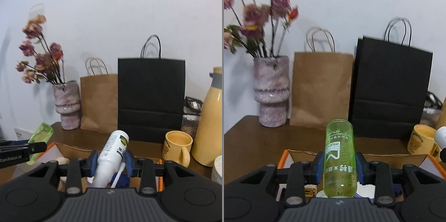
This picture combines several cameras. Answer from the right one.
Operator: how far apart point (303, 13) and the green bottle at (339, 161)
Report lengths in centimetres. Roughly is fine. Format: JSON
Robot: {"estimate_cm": 55}
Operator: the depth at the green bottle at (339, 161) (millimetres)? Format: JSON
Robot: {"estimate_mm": 129}
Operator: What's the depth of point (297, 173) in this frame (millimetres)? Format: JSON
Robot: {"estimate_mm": 84}
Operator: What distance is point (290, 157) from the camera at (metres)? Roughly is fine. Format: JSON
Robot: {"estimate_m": 0.30}
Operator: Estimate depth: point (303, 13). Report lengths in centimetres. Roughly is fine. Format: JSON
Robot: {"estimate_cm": 48}
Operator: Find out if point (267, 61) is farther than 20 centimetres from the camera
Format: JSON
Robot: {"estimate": true}
